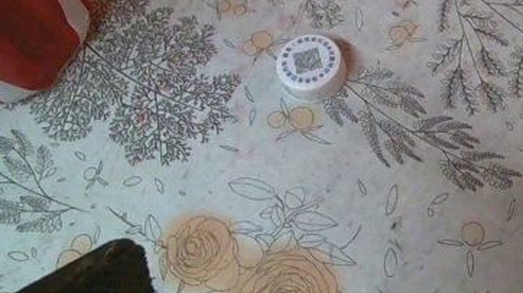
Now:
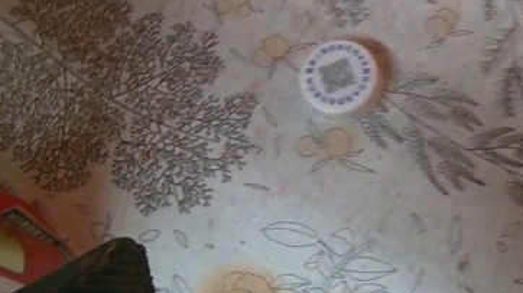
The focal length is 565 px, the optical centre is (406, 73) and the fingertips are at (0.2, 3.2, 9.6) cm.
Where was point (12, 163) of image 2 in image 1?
[28, 115]
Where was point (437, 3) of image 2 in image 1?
[399, 16]
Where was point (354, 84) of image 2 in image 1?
[320, 68]
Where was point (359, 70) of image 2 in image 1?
[326, 57]
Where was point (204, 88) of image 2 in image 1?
[197, 68]
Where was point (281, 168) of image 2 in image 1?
[251, 135]
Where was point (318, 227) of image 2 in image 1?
[276, 184]
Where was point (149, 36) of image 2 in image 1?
[159, 25]
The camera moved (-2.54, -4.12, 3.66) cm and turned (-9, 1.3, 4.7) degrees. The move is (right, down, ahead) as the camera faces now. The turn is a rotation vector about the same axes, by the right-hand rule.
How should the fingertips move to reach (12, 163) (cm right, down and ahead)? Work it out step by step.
In image 1: (28, 115)
Lens distortion: small
Without the rotation = (28, 115) rotated by (9, -1.3, -4.7) degrees = (12, 58)
Parallax in y = 58 - 163 = -105 px
Pixels from centre = 58 - 73 = -15 px
Depth = (focal length * move down - pixels from centre * move ahead) / parallax = (565 * (-4.12) - (-15) * 3.66) / (-105) = (-2327.8 - (-54.9)) / (-105) = -2272.9 / (-105) = 21.6 cm
Right of the camera ≈ -15.3 cm
Down from the camera ≈ 3.5 cm
From the fingertips = (right, down, depth) - fingertips = (-15.3, 3.5, 21.6) - (0.2, 3.2, 9.6) = (-15.5, 0.3, 12.0) cm
Would closing now pinch that exact spot? no
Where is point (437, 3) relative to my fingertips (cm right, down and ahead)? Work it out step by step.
In image 1: (399, 16)
Lens distortion: small
Without the rotation = (399, 16) rotated by (9, -1.3, -4.7) degrees = (377, -74)
Parallax in y = -74 - 3 = -77 px
Pixels from centre = -74 - 73 = -147 px
Depth = (focal length * move down - pixels from centre * move ahead) / parallax = (565 * (-4.12) - (-147) * 3.66) / (-77) = (-2327.8 - (-538.02)) / (-77) = -1789.78 / (-77) = 23.2 cm
Right of the camera = (x - centre x) * depth / focal length = (437 - 406) * 23.2 / 565 = 1.3 cm
Down from the camera = (y - centre y) * depth / focal length = (3 - 73) * 23.2 / 565 = -2.9 cm
From the fingertips = (right, down, depth) - fingertips = (1.3, -2.9, 23.2) - (0.2, 3.2, 9.6) = (1.1, -6.1, 13.6) cm
Would closing now pinch that exact spot? no
